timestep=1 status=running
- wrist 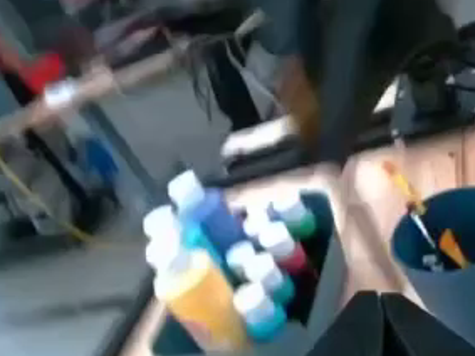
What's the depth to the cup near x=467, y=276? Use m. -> approx. 0.31 m
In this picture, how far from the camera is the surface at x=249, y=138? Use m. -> approx. 0.96 m
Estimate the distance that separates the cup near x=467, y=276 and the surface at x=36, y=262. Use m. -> approx. 3.33 m
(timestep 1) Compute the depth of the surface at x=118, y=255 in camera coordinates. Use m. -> approx. 2.90 m
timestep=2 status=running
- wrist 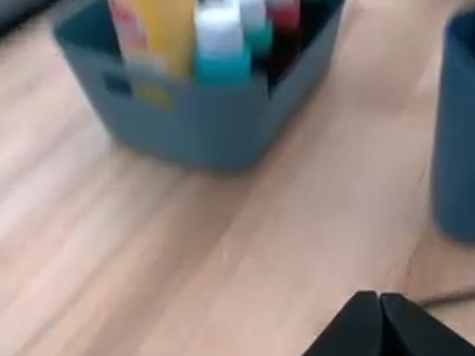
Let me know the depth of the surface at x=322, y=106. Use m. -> approx. 0.42 m
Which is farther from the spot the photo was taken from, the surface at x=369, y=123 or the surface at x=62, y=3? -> the surface at x=62, y=3
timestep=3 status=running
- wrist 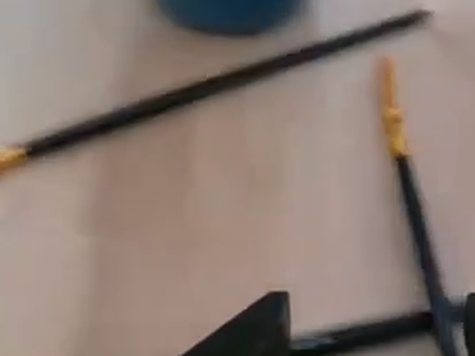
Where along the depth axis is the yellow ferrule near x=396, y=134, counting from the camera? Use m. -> approx. 0.15 m
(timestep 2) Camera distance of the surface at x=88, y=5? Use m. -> approx. 0.39 m
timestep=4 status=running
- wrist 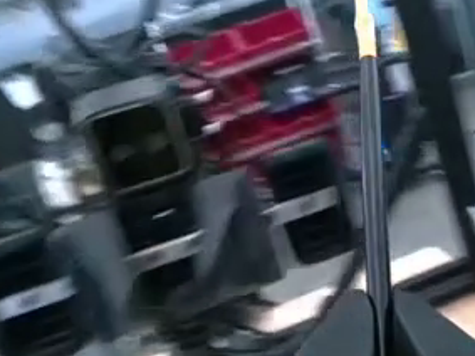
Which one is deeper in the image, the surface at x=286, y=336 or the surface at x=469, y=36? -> the surface at x=469, y=36
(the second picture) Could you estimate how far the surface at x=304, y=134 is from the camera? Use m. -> approx. 0.40 m
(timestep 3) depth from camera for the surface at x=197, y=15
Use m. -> approx. 0.17 m
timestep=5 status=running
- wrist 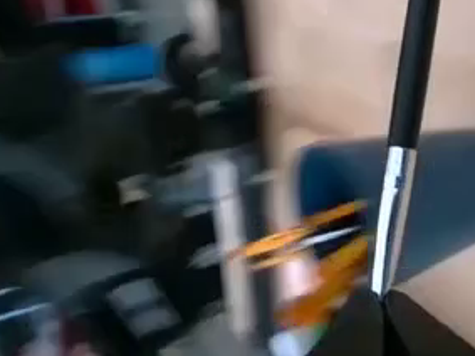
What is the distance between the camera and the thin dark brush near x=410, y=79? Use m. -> approx. 0.11 m
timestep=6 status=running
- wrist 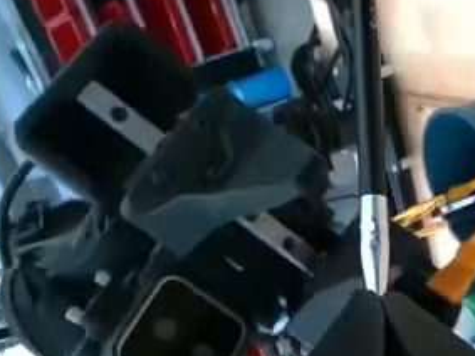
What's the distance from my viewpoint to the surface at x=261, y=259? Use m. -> approx. 0.23 m
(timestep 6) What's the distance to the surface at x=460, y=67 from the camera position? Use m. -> approx. 0.45 m
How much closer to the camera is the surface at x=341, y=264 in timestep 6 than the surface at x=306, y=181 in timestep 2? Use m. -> 0.16 m
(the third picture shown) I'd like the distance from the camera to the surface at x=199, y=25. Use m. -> approx. 0.18 m
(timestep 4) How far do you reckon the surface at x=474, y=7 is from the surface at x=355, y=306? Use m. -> approx. 5.63 m
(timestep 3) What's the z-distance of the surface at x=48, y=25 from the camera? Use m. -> approx. 0.18 m
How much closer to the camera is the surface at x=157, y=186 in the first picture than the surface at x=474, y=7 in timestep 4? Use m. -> 1.65 m
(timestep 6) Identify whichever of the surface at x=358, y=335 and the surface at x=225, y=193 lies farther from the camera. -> the surface at x=225, y=193
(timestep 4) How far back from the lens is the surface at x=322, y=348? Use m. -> approx. 0.08 m
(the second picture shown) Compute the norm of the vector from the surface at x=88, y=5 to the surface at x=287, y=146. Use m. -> approx. 0.16 m
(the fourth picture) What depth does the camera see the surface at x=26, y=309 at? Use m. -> approx. 0.28 m
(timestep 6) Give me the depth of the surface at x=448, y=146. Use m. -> approx. 0.28 m
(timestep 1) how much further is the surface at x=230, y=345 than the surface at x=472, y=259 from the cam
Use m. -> approx. 0.06 m
